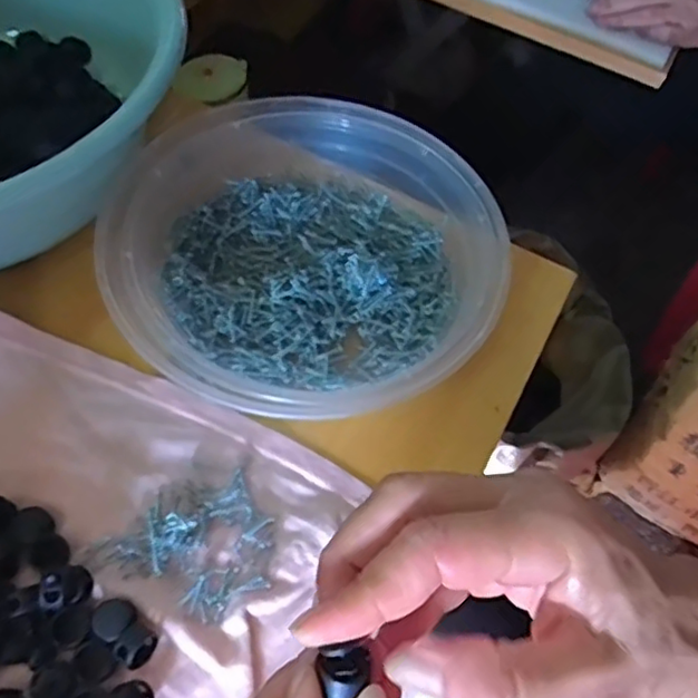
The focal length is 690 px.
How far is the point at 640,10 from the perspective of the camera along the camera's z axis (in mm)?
627

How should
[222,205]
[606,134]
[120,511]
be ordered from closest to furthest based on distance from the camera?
[120,511], [222,205], [606,134]

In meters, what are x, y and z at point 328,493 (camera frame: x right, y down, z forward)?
(-0.010, 0.073, 0.349)

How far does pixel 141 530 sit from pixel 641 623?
0.226 meters

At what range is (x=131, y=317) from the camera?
0.348 metres

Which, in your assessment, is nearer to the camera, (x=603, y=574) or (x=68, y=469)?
(x=603, y=574)

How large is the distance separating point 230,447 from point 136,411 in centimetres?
5.3

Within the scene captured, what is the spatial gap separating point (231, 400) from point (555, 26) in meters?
0.515

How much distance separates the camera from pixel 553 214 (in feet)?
4.115

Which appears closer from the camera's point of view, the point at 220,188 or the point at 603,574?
the point at 603,574

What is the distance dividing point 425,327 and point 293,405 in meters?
0.087

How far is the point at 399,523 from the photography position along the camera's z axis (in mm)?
213

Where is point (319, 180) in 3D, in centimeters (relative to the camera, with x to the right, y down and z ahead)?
(-1.9, -11.0, 45.1)

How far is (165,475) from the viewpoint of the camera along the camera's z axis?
1.135 ft

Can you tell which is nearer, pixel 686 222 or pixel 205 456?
pixel 205 456

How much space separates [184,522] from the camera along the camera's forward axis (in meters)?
0.320

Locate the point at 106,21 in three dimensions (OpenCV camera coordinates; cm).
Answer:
(-16.8, -22.7, 47.9)

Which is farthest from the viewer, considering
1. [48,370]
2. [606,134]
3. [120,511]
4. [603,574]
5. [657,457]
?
[606,134]

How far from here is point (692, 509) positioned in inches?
32.15

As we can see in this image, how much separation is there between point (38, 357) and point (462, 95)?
37.50 inches

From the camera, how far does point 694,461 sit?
29.93 inches

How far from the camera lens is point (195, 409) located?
366 mm

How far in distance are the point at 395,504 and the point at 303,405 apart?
0.505 feet
